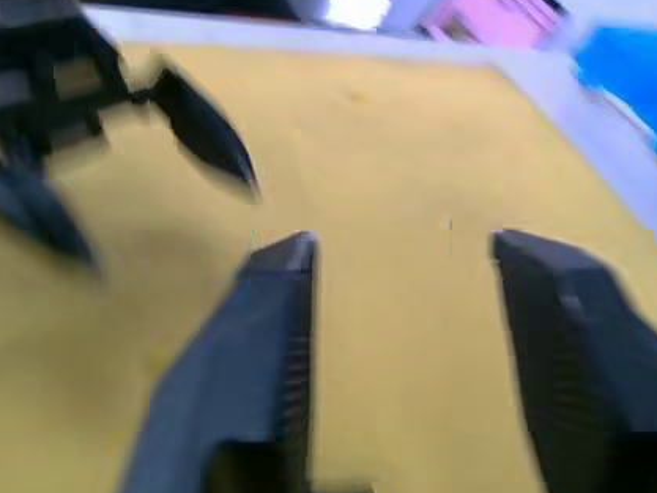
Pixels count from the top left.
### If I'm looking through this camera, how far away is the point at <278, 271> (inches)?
It's 3.2 inches away.

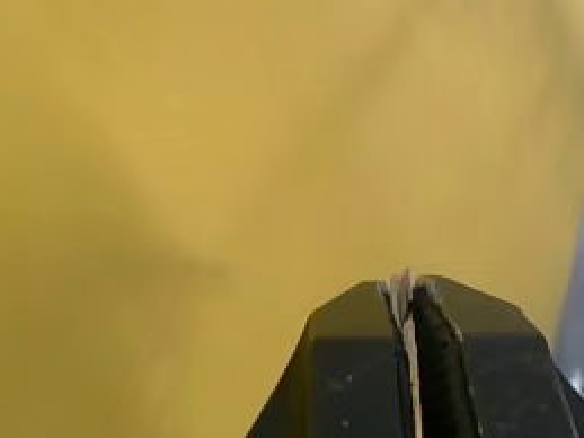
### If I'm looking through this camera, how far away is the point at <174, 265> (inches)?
It's 5.8 inches away.

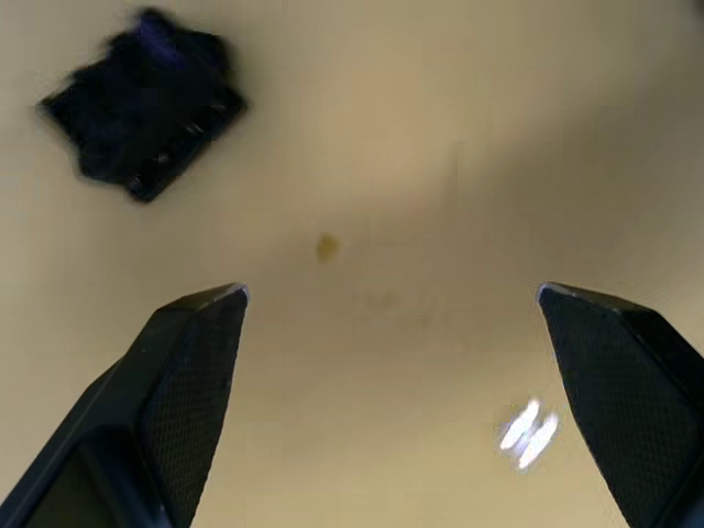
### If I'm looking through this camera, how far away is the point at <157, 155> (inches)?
It's 6.8 inches away.

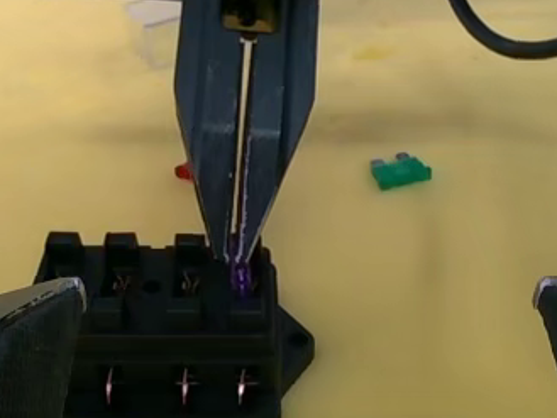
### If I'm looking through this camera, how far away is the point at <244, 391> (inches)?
It's 6.2 inches away.

